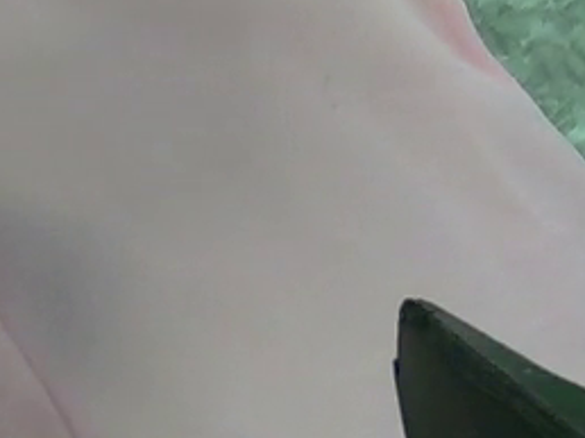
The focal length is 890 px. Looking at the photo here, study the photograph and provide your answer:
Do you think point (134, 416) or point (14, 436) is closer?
point (14, 436)

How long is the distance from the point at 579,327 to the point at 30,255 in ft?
0.83

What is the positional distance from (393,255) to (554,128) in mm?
88

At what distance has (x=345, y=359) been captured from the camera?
33.5 cm

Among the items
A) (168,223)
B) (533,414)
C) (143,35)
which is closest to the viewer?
(533,414)

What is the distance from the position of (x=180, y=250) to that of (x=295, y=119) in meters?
0.06

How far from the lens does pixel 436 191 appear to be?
34.0cm

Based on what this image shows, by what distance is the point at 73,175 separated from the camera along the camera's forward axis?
0.26m

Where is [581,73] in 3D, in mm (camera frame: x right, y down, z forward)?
(113, -58, 368)

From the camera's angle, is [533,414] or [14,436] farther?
[14,436]

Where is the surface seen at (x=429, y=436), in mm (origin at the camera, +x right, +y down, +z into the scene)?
(20, 32, 136)

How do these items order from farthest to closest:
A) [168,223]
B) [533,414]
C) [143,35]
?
[168,223] → [143,35] → [533,414]

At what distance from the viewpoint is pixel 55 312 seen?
266 millimetres

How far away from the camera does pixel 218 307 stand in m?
0.30

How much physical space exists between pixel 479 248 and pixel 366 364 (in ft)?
0.21

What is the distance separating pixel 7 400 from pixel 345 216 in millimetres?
132

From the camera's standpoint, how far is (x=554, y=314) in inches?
15.53

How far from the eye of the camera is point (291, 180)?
0.994 feet

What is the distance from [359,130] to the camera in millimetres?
314

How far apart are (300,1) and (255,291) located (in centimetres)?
9.8

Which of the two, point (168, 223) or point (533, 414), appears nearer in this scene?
point (533, 414)

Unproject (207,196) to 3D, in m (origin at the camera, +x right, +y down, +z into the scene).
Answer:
(-0.028, -0.007, 0.286)

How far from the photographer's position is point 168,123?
0.27 m
